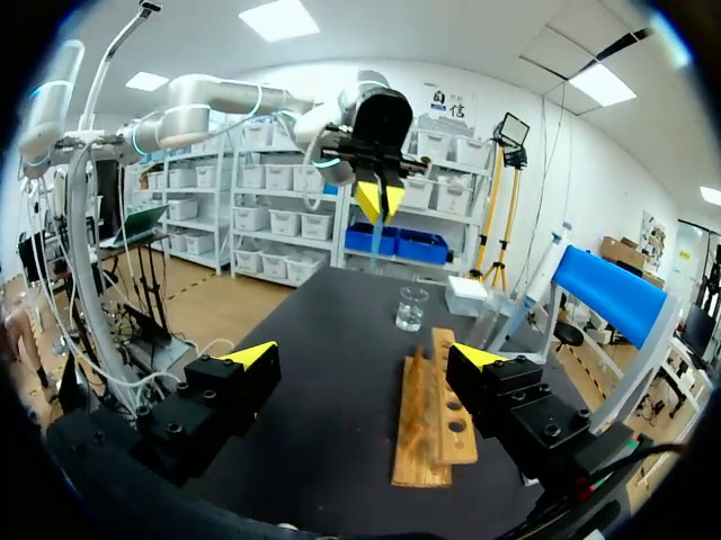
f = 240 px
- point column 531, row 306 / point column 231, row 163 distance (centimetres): 302.3
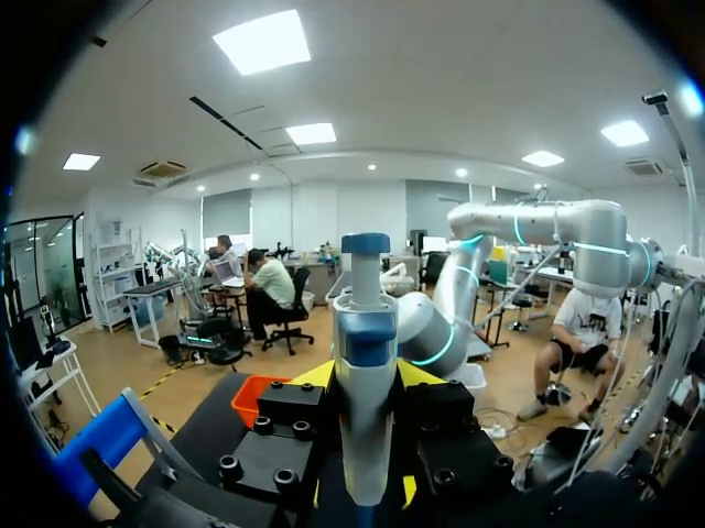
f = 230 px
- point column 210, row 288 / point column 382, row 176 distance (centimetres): 415.7
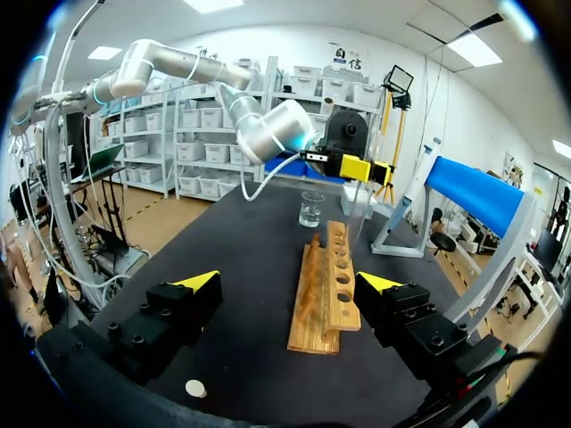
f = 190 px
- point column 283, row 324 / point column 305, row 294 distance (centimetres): 5.7
